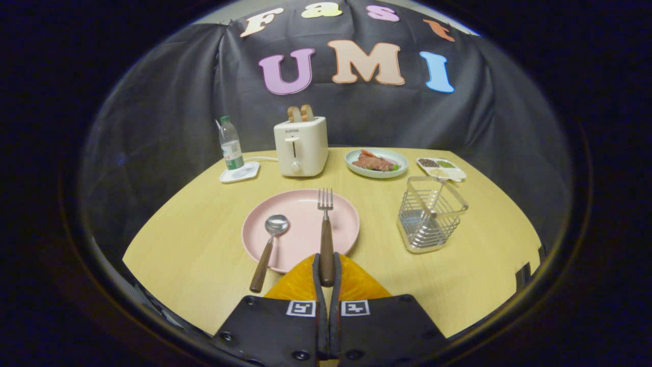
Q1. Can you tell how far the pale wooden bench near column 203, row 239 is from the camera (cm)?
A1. 26.2

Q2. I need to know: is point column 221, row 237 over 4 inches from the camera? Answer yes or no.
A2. yes

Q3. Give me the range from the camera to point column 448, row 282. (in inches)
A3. 6.5

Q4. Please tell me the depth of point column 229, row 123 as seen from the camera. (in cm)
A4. 42.2

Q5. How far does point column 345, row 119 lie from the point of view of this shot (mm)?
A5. 743

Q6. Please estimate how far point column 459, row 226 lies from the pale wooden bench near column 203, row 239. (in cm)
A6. 53.8

